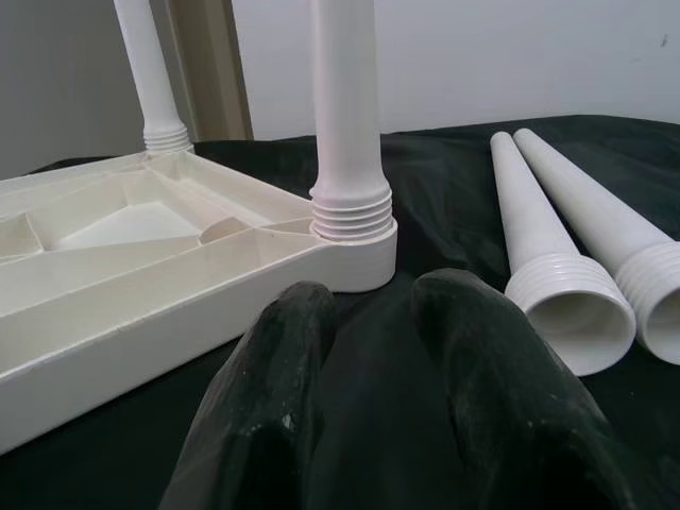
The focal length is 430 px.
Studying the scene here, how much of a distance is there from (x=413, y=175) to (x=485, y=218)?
9.5cm

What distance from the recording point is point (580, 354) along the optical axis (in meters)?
0.171

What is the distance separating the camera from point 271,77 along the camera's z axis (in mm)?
571

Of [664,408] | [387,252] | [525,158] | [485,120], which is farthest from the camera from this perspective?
[485,120]

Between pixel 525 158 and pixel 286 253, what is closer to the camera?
pixel 286 253

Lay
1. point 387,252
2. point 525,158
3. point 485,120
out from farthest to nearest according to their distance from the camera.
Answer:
1. point 485,120
2. point 525,158
3. point 387,252

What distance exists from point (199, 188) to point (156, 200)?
0.129 feet

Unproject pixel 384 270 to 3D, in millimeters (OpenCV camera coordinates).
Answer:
(24, 12, 240)

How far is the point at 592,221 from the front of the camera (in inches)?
9.36

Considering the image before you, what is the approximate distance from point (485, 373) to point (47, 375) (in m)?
0.171

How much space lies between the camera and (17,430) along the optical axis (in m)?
0.163

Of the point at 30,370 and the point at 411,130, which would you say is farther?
the point at 411,130

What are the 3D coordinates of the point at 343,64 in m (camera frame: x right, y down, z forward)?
(0.002, -0.090, 0.209)

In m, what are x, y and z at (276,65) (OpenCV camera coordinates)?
(-0.084, -0.240, 0.563)

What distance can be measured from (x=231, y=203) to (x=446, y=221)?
174 millimetres

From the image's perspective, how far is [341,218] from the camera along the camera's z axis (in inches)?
9.26

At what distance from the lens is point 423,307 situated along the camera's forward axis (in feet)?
0.298

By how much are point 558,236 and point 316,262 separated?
0.125 meters

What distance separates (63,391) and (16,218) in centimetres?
21.5

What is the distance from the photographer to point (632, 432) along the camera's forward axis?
14.4cm

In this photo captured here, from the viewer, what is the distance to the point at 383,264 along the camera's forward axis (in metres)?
0.239

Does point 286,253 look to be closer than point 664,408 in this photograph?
No

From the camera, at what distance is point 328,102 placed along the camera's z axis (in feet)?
0.717
